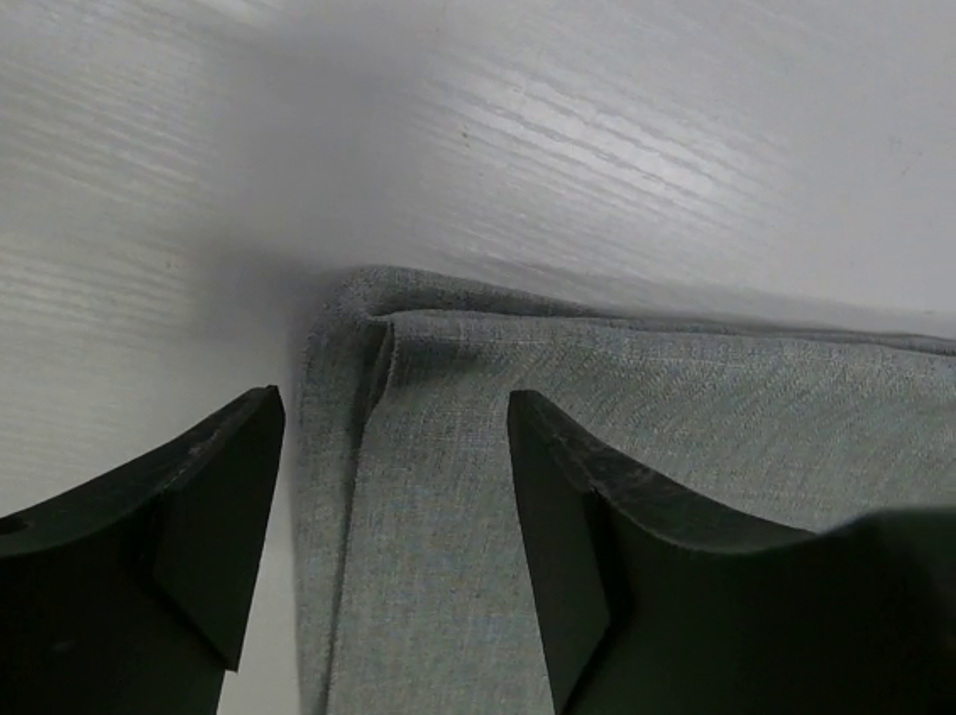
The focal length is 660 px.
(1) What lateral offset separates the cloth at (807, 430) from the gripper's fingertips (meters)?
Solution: right by 0.124 m
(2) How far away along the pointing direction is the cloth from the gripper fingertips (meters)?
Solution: 0.020 m
